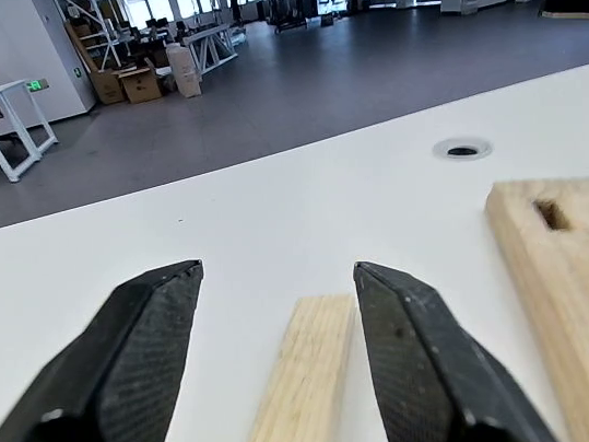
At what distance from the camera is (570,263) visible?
188 mm

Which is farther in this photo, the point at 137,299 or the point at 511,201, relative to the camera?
the point at 511,201

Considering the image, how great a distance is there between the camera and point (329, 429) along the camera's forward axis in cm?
14.2

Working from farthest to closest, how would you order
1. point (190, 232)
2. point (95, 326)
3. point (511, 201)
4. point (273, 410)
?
1. point (190, 232)
2. point (511, 201)
3. point (273, 410)
4. point (95, 326)

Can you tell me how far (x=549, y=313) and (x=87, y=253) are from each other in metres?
0.38

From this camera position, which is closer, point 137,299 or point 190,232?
point 137,299

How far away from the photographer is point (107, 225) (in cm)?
37.7

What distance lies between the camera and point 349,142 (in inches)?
18.07

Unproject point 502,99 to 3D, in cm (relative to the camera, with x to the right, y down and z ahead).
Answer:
(29.0, -16.8, 49.2)

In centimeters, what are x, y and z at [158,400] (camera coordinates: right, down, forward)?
(-2.8, 3.8, 6.5)

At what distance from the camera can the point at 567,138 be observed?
1.217 feet

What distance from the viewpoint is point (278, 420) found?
0.15 meters

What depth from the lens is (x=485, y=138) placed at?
0.40 metres

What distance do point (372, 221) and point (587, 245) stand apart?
14.5 centimetres

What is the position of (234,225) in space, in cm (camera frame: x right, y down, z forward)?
(-6.1, 0.5, 33.2)

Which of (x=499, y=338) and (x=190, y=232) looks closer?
(x=499, y=338)

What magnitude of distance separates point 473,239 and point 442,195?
7.2 cm

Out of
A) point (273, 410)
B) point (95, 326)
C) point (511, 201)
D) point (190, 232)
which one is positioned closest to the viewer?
point (95, 326)

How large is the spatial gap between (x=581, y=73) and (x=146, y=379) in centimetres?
69.6

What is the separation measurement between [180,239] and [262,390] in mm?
194

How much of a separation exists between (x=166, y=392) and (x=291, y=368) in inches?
4.32

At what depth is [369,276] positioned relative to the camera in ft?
0.28

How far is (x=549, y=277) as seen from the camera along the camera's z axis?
18.1 centimetres
